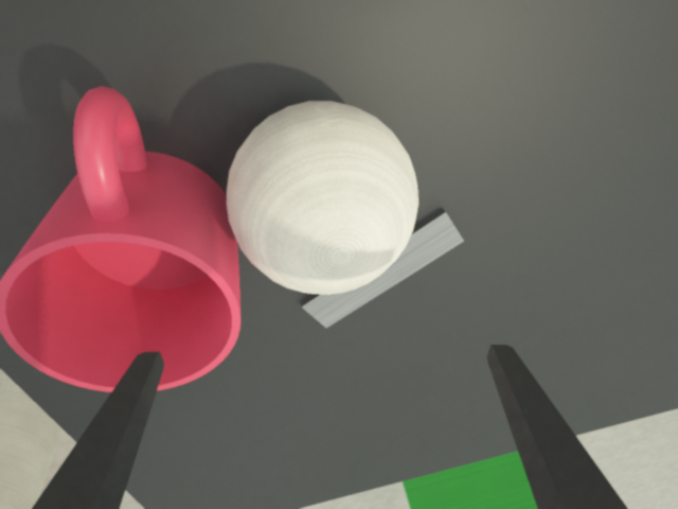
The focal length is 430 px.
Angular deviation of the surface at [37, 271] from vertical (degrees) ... 1 deg
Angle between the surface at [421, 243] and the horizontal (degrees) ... 0 deg
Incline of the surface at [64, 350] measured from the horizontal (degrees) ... 89 deg
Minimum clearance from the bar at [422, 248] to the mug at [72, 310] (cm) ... 4.7 cm
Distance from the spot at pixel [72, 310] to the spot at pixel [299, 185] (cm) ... 10.9 cm
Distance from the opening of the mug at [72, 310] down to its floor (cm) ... 5.3 cm
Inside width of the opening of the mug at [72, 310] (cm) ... 6.6 cm
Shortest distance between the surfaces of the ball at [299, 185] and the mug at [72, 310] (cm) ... 0.4 cm
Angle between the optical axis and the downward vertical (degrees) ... 39 deg
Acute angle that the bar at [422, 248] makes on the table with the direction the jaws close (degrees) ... 35 deg
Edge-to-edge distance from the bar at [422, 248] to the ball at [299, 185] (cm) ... 3.4 cm
